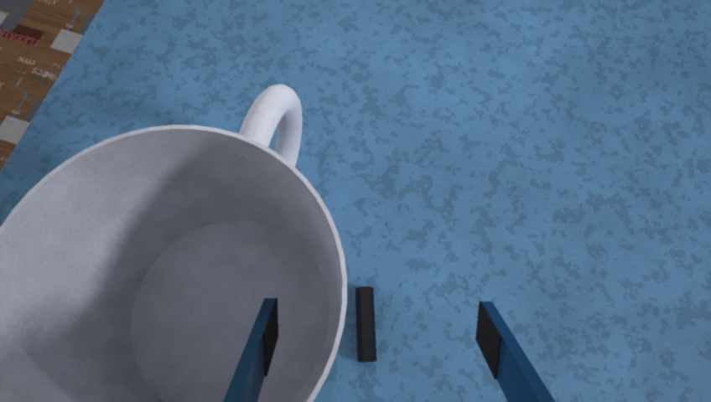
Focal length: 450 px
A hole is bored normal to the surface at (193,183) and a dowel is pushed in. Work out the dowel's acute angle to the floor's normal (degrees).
about 87°
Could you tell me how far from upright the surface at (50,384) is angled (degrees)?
about 2°
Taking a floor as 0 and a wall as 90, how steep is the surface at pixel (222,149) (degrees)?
about 89°
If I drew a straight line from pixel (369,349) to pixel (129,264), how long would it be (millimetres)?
about 101 mm
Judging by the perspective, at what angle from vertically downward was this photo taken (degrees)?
about 18°
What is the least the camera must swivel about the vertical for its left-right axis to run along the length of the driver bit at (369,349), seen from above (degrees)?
about 88°
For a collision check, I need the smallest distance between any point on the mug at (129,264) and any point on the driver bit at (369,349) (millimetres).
about 10 mm
